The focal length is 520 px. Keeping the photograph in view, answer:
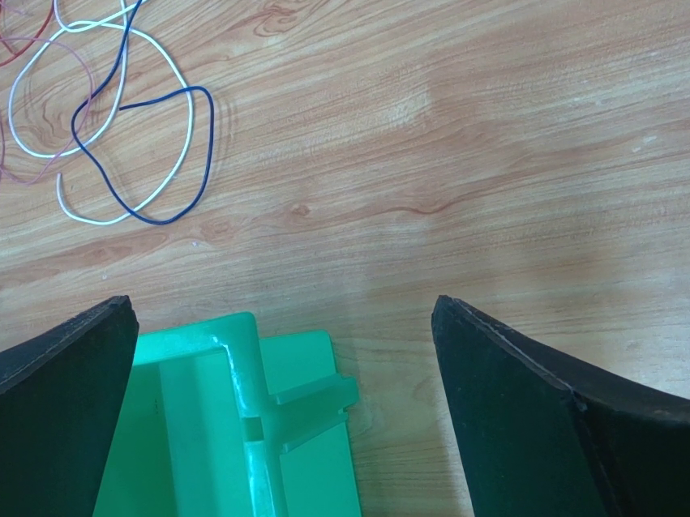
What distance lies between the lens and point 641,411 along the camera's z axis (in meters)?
0.073

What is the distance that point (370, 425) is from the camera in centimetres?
22.4

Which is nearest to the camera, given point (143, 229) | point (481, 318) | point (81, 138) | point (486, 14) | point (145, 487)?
point (481, 318)

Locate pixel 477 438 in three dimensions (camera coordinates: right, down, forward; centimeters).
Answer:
(2.9, 4.0, 11.9)

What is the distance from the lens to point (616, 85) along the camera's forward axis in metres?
0.197

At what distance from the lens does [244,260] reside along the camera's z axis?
0.835ft

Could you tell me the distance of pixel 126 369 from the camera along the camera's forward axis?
0.137 m

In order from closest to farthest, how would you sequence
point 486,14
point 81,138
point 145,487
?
point 486,14 → point 145,487 → point 81,138

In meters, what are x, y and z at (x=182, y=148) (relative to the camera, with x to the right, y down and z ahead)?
(-0.089, -0.060, 0.275)

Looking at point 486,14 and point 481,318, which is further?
point 486,14

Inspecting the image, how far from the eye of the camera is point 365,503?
0.730 ft

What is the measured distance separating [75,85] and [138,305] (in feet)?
0.499

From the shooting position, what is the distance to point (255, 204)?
254mm

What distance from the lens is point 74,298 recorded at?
30.2 cm

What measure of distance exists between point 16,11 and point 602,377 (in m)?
0.423

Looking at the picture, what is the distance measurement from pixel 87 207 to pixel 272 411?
213 mm

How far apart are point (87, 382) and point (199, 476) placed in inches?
6.60

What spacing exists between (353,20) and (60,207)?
21.2 cm

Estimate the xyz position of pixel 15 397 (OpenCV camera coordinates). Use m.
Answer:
(-0.054, 0.023, 0.079)

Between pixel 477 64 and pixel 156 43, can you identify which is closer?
pixel 477 64

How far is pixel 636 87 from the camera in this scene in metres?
0.195

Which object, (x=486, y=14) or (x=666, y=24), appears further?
(x=486, y=14)

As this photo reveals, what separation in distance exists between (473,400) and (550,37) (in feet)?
0.499
